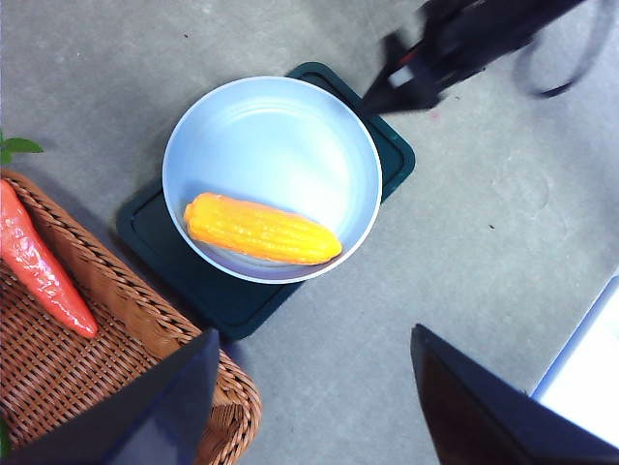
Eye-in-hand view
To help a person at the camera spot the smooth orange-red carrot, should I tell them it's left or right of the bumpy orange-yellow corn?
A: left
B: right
A
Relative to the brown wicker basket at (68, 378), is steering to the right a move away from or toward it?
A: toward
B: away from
B
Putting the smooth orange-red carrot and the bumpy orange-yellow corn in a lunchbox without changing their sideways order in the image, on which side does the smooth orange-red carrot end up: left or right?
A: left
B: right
A
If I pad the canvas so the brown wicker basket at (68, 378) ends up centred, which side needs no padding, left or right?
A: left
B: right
B
